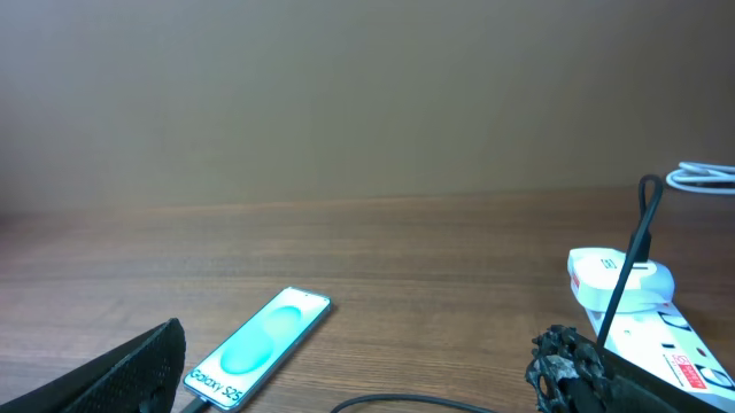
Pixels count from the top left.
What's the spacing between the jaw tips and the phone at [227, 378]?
27.6 centimetres
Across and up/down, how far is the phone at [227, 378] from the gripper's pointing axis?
left by 11.8 centimetres / down by 19.6 centimetres
